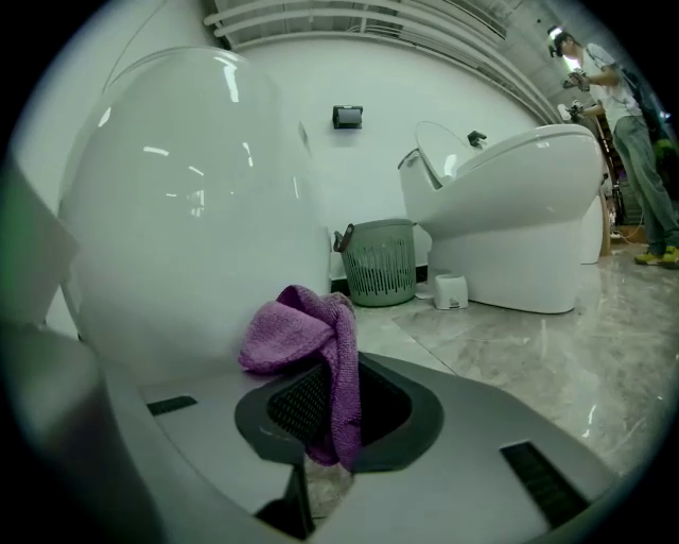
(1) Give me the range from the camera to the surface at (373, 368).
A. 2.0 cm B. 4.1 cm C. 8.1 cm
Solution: C
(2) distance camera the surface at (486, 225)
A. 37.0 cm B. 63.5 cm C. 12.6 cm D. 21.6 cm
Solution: A
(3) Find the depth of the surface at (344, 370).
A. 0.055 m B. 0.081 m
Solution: B
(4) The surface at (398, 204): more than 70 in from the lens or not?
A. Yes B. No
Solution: B
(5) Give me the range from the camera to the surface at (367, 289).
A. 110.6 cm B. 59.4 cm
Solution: B
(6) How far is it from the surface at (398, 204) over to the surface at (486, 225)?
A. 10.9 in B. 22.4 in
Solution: B
